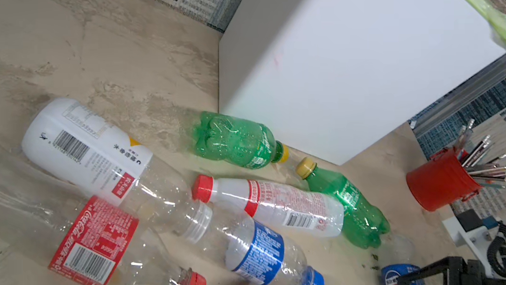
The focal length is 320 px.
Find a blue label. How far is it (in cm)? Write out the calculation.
Pixel: (258, 267)
Edges: (249, 249), (282, 264)
Apparent size = √((282 - 249)² + (264 - 249)²) = 36 px
Actual size ≈ 3.9 cm
Distance from the camera = focal length × actual size / apparent size = 320 × 3.9 / 36 = 34.7 cm
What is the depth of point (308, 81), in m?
0.425
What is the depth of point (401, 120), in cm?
50.0
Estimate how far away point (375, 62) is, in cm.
40.6
